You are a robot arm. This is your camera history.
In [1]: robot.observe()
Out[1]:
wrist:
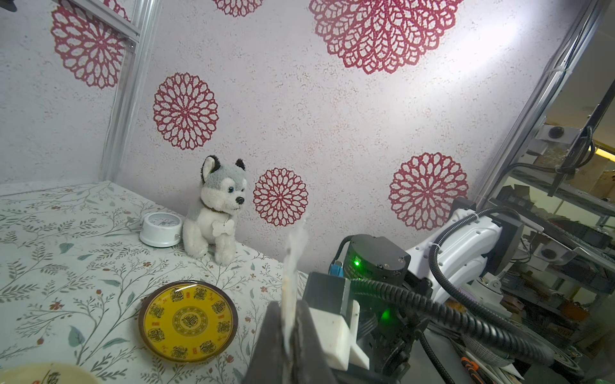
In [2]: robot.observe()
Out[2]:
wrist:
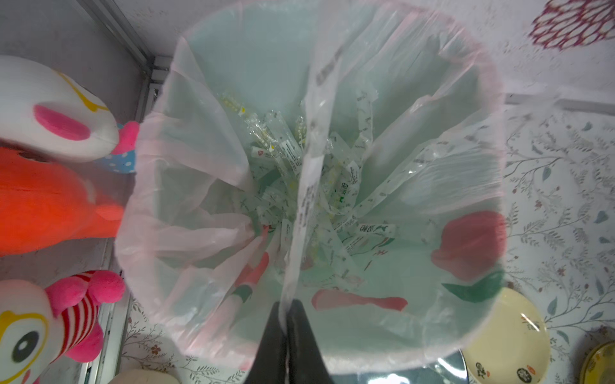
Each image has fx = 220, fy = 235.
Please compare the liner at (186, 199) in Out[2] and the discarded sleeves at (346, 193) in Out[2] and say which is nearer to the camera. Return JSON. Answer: {"estimate": "liner"}
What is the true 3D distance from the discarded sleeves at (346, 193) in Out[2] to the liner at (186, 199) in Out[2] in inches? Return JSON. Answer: {"estimate_in": 6.4}
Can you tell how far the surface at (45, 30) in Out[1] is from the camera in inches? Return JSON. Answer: {"estimate_in": 17.8}
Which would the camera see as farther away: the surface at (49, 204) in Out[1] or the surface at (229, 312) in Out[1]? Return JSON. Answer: {"estimate": "surface at (49, 204) in Out[1]"}
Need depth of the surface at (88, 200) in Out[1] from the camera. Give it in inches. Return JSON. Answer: {"estimate_in": 21.3}
